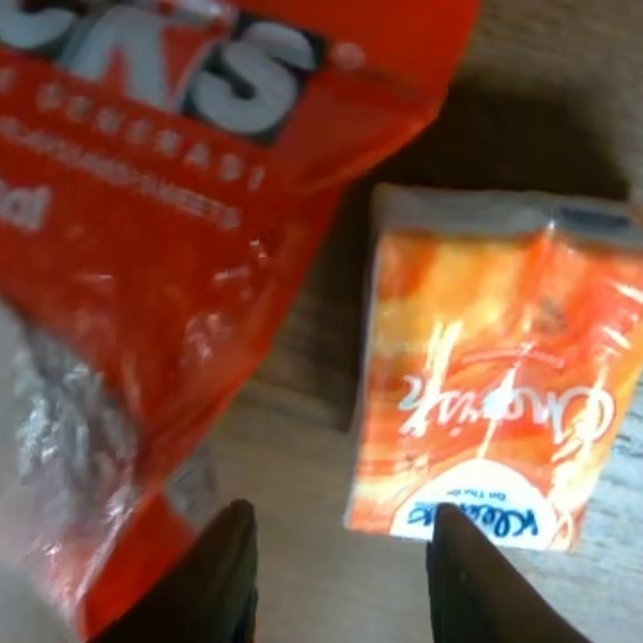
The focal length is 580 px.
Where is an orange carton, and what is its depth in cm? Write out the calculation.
Location: (506, 377)
Edges: (363, 355), (639, 380)
Apparent size = sqrt((639 - 363)**2 + (380 - 355)**2) = 277 px
Real size ~ 4.7 cm
Depth = focal length * real size / apparent size = 580 * 4.7 / 277 = 9.8 cm
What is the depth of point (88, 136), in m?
0.087
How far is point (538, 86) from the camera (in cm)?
10.6
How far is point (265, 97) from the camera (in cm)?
8.3
